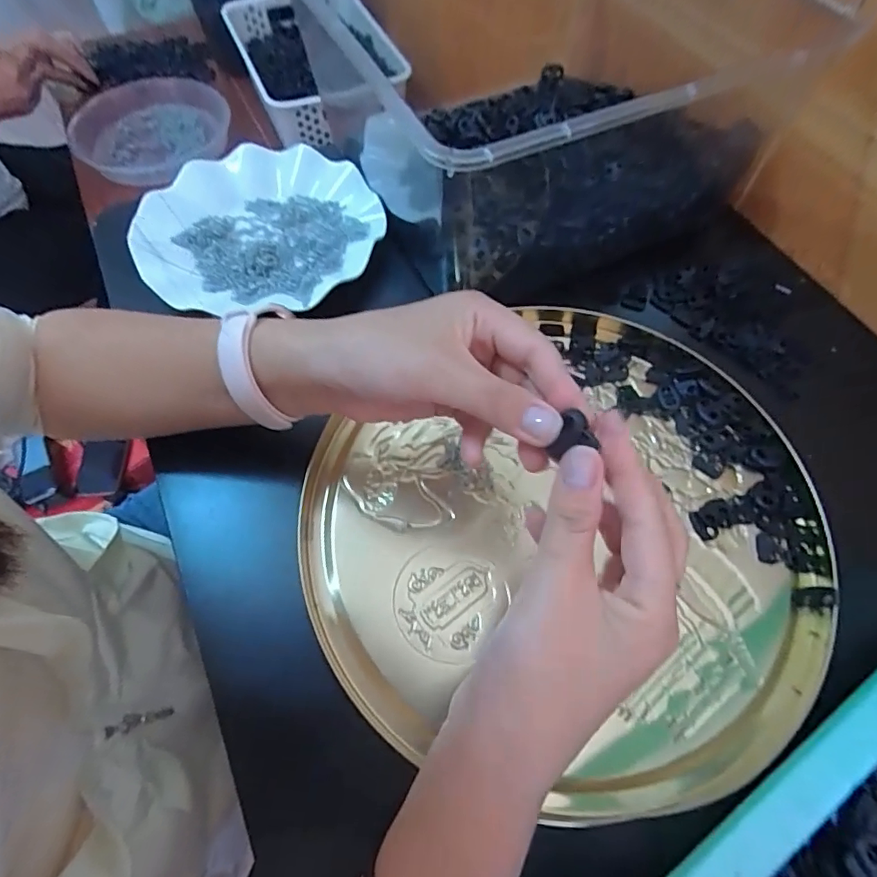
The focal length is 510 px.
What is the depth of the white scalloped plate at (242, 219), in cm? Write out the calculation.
Endpoints: (127, 234), (387, 224)
Physical span ≈ 20.4 cm
Span in pixels = sqrt((387 - 127)^2 + (234 - 224)^2) = 260 px
Depth = focal length * physical span / span in pixels = 510 * 20.4 / 260 = 40.0 cm
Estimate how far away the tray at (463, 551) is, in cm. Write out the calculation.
Endpoints: (298, 571), (838, 571)
Physical span ≈ 31.9 cm
Span in pixels = 838 - 298 = 540 px
Depth = focal length * physical span / span in pixels = 510 * 31.9 / 540 = 30.1 cm
